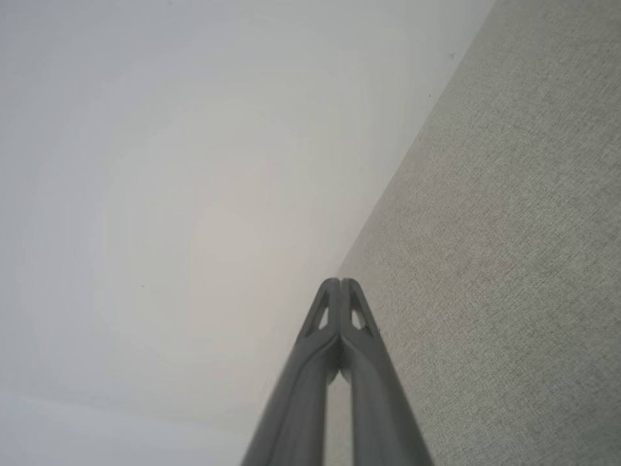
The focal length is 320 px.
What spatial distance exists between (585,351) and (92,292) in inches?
30.76

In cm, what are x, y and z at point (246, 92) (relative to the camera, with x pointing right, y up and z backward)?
(-10.3, 22.5, -52.4)

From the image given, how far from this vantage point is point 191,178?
1.946 ft

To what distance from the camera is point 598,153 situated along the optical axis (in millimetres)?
145

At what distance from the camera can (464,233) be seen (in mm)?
219

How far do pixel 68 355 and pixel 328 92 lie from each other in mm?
791

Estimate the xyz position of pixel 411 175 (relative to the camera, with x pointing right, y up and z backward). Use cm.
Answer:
(11.1, 6.2, -34.3)

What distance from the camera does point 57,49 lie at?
46.2 centimetres

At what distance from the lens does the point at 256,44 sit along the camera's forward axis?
0.49 metres

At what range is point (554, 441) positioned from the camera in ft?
0.42

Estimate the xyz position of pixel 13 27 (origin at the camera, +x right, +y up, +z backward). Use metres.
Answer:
(-0.398, 0.276, -0.438)

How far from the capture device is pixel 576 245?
0.466ft

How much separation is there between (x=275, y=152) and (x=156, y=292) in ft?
1.32

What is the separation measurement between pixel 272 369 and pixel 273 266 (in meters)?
0.33

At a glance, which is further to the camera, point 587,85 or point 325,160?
point 325,160

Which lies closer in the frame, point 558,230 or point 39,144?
point 558,230

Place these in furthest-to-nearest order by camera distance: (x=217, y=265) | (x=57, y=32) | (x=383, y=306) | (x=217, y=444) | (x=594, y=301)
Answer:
1. (x=217, y=444)
2. (x=217, y=265)
3. (x=57, y=32)
4. (x=383, y=306)
5. (x=594, y=301)

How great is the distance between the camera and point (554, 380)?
0.442 feet

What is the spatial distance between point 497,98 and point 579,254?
15.3 centimetres

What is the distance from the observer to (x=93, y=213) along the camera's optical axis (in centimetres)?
59.4

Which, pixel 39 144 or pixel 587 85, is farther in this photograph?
pixel 39 144

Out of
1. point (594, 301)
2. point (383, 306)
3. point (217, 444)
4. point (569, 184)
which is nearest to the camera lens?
point (594, 301)

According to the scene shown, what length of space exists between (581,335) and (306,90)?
0.50m
